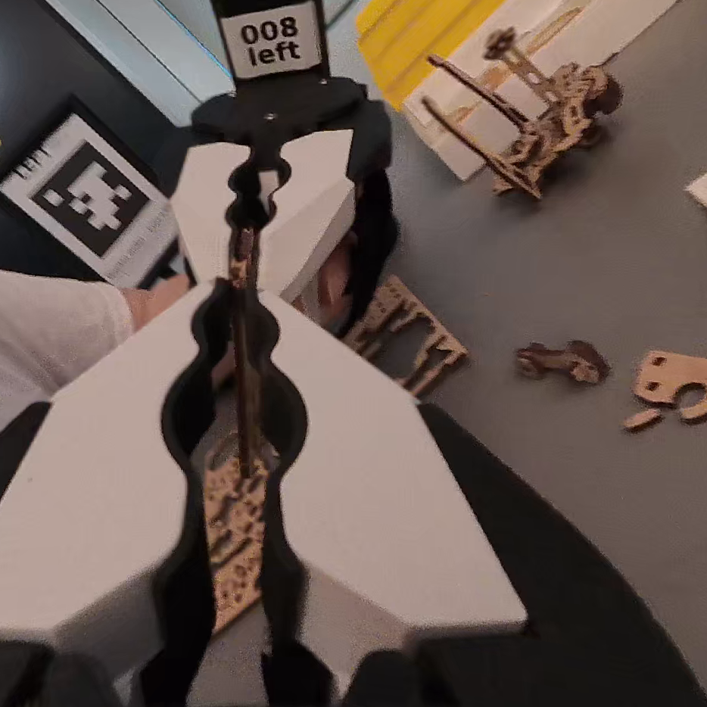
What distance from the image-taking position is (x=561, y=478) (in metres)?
0.213

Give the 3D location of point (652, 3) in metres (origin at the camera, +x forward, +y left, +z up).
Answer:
(0.387, -0.164, 0.204)

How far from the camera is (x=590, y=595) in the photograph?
7.4 cm

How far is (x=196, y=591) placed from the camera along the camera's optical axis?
11.87 inches

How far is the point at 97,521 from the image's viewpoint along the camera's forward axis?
71 mm

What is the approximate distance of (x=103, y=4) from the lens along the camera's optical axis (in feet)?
8.306

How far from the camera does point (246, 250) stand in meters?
0.169

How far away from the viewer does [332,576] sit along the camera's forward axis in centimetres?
7.0

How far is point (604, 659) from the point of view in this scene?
6.8 cm

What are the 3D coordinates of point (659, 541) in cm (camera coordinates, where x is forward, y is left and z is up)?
(17.9, -7.5, -4.8)

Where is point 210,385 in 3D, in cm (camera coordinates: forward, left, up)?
(10.4, 2.7, -0.6)

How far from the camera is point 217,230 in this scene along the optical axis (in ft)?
0.572
